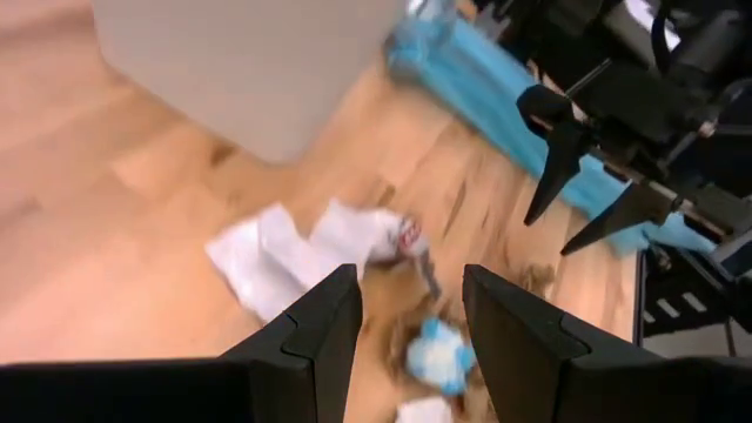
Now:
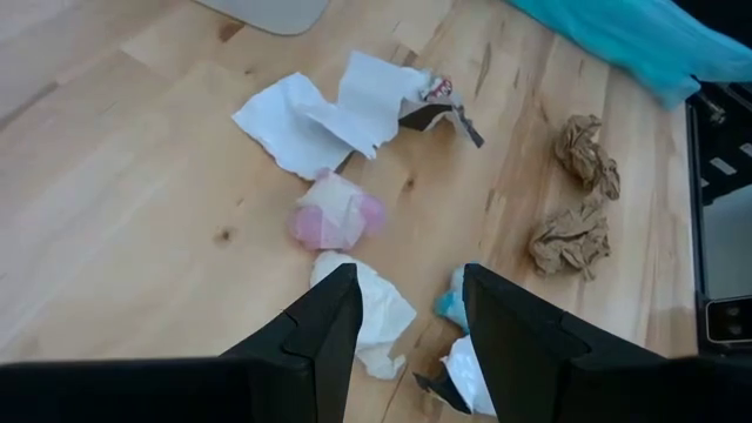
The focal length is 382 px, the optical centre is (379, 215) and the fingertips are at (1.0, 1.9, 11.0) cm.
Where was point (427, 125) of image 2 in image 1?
[392, 268]
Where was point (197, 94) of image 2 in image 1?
[176, 220]
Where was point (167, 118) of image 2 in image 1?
[140, 244]
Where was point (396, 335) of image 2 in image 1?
out of view
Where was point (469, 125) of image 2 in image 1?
[430, 273]
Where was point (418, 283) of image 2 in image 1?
out of view
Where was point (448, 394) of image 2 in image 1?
out of view
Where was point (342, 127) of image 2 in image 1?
[307, 272]
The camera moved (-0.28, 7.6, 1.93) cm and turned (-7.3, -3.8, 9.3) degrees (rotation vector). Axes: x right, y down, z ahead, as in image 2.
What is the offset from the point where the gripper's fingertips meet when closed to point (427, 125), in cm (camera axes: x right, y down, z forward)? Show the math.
Same point in image 1: (392, 268)
Lens distortion: small
Corrected for the turn = (392, 268) rotated by (7.3, 3.8, -9.3) degrees = (422, 215)
Disparity in y = 215 − 125 = 90 px
Pixels from centre = 215 − 215 = 0 px
Depth = (focal length × move down − pixels from centre × move ahead) ÷ disparity = (382 × 7.6 − 0 × 1.93) ÷ 90 = (2903.2 − 0) ÷ 90 = 2903.2 ÷ 90 = 32.3 cm
Right of the camera = (x − centre x) × depth ÷ focal length = (427 − 379) × 32.3 ÷ 382 = 4.1 cm
Down from the camera = (y − centre y) × depth ÷ focal length = (125 − 215) × 32.3 ÷ 382 = -7.6 cm
From the fingertips = (right, down, depth) − fingertips = (4.1, -7.6, 32.3) − (1.0, 1.9, 11.0) = (3.1, -9.5, 21.3) cm
Would closing now pinch that exact spot? no
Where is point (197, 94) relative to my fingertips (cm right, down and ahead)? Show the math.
Same point in image 1: (176, 220)
Lens distortion: small
Corrected for the turn = (176, 220) rotated by (7.3, 3.8, -9.3) degrees = (207, 202)
Disparity in y = 202 − 94 = 108 px
Pixels from centre = 202 − 215 = -13 px
Depth = (focal length × move down − pixels from centre × move ahead) ÷ disparity = (382 × 7.6 − (-13) × 1.93) ÷ 108 = (2903.2 − (-25.09)) ÷ 108 = 2928.29 ÷ 108 = 27.1 cm
Right of the camera = (x − centre x) × depth ÷ focal length = (197 − 379) × 27.1 ÷ 382 = -12.9 cm
Down from the camera = (y − centre y) × depth ÷ focal length = (94 − 215) × 27.1 ÷ 382 = -8.6 cm
From the fingertips = (right, down, depth) − fingertips = (-12.9, -8.6, 27.1) − (1.0, 1.9, 11.0) = (-13.9, -10.5, 16.1) cm
Would closing now pinch that exact spot? no
